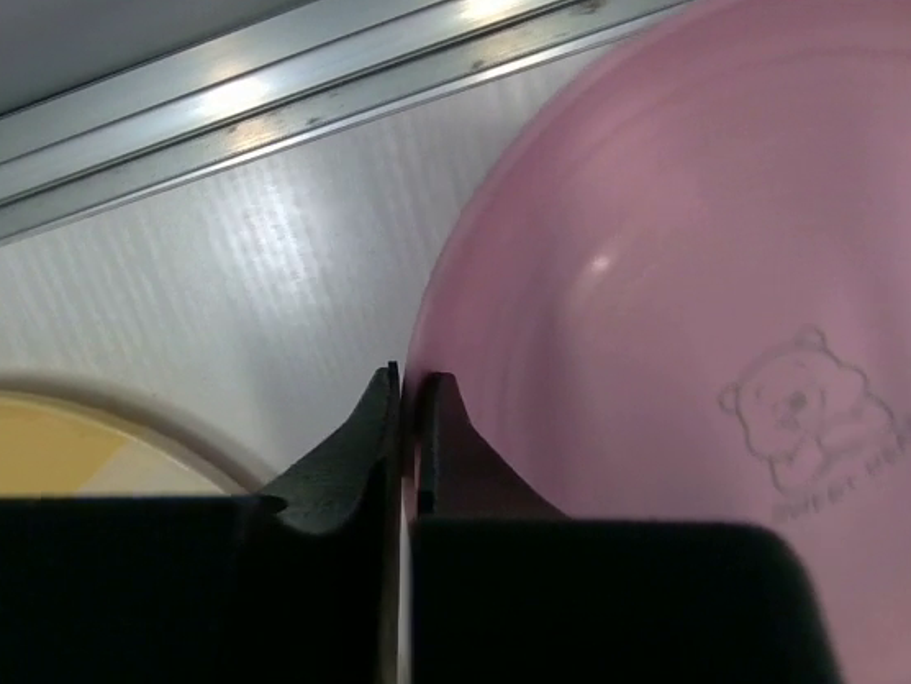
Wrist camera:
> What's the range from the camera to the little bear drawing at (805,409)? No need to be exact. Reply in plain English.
Measured from the camera, the little bear drawing at (805,409) is 15 cm away.
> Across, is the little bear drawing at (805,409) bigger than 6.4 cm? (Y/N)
N.
